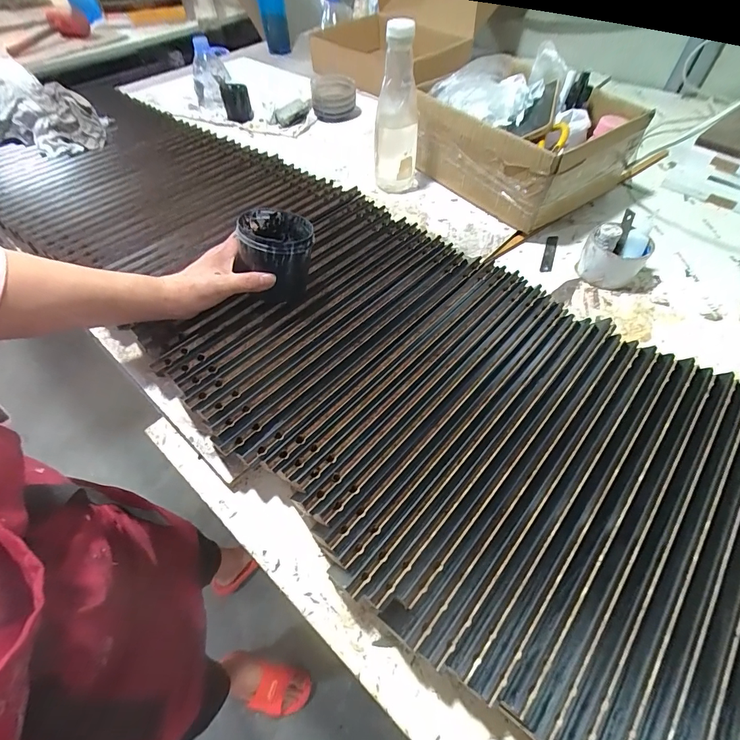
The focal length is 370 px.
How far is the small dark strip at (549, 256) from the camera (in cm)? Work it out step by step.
Opposite edges: (553, 236), (544, 272)
Actual size ≈ 6.0 cm
Apparent size = √((553 - 544)² + (272 - 236)²) = 37 px
Distance = focal length × actual size / apparent size = 370 × 6.0 / 37 = 60.0 cm
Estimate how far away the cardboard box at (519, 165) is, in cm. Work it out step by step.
Opposite edges: (418, 115), (653, 117)
Actual size ≈ 40.0 cm
Apparent size = √((653 - 418)² + (117 - 115)²) = 235 px
Distance = focal length × actual size / apparent size = 370 × 40.0 / 235 = 63.0 cm
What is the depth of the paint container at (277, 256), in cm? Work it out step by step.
Opposite edges: (274, 209), (274, 302)
Actual size ≈ 11.0 cm
Apparent size = 302 - 209 = 93 px
Distance = focal length × actual size / apparent size = 370 × 11.0 / 93 = 43.8 cm
